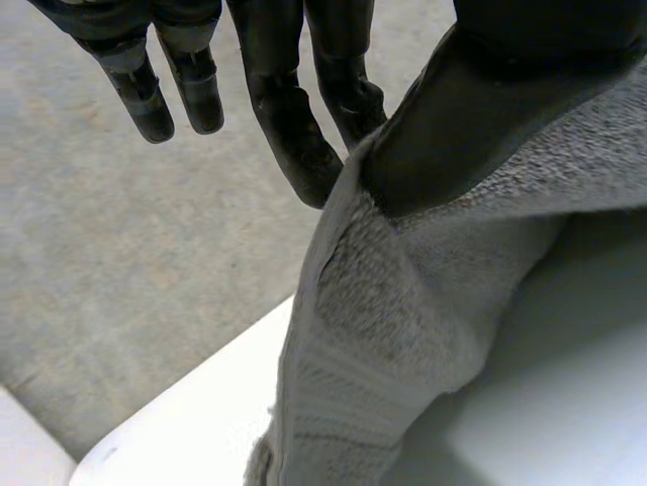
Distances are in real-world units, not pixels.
Query: Distance of the point at [66, 201] relative to the point at [185, 138]? A rough figure will do.
Result: Best guess: 20 centimeters.
Query: Estimate the true distance between the point at [51, 62] and the point at [137, 444]. A rough figure will do.
Result: The distance is about 54 centimeters.
Query: Camera distance of the point at [137, 444]? A rough figure will do.
Result: The point at [137, 444] sits about 51 centimeters away.
Query: Straight-line distance, the point at [47, 19] to the point at [135, 382]? A rough figure will do.
Result: approx 54 centimeters
